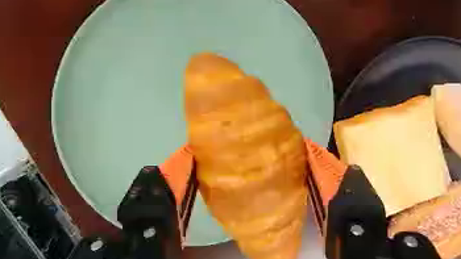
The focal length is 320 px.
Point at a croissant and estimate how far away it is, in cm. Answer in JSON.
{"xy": [246, 159], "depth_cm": 16.0}
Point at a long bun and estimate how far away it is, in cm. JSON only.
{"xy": [452, 217], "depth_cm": 32.9}
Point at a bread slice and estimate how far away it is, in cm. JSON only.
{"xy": [394, 157], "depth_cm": 32.5}
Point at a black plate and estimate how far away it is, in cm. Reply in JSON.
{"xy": [397, 72], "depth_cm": 35.5}
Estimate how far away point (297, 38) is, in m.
0.31
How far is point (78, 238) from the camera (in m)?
0.94
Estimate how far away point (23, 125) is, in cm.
27.2
